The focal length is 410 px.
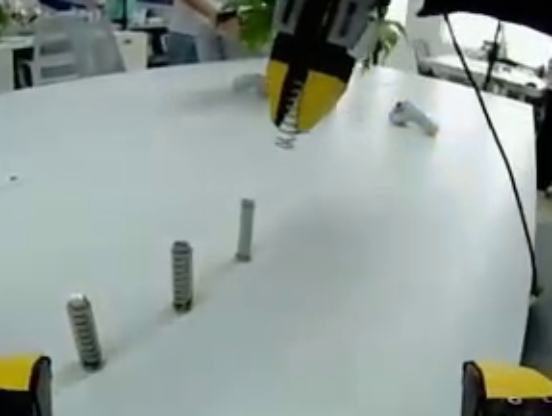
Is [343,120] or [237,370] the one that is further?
[343,120]

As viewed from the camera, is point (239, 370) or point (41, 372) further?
point (239, 370)

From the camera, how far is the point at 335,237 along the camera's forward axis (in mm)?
428

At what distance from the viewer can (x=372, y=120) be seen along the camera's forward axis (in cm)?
91.1

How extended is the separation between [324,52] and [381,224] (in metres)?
0.250

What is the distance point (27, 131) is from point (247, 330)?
1.954ft

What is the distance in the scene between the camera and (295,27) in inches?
10.86

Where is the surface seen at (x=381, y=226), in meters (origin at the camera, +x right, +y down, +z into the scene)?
(0.121, 0.022, 0.458)

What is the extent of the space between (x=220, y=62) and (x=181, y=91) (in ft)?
1.980

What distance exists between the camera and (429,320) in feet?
1.042

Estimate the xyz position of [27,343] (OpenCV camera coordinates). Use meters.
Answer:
(-0.177, 0.101, 0.243)

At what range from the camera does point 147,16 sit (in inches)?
194.02

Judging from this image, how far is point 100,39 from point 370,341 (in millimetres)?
2604

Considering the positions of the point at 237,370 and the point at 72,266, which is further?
the point at 72,266

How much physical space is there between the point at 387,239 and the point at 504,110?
1178mm

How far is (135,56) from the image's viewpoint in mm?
3095

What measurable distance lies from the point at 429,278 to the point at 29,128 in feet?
2.340

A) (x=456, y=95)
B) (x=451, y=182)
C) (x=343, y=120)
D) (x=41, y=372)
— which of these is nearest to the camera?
(x=41, y=372)

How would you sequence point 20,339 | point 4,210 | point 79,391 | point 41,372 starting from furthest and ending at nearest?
point 4,210, point 20,339, point 79,391, point 41,372

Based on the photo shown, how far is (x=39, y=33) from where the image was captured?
233.6 centimetres

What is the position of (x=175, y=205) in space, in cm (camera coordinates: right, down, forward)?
(-11.4, -0.3, 45.7)

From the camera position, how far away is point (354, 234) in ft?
1.438

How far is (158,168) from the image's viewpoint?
1.782 ft
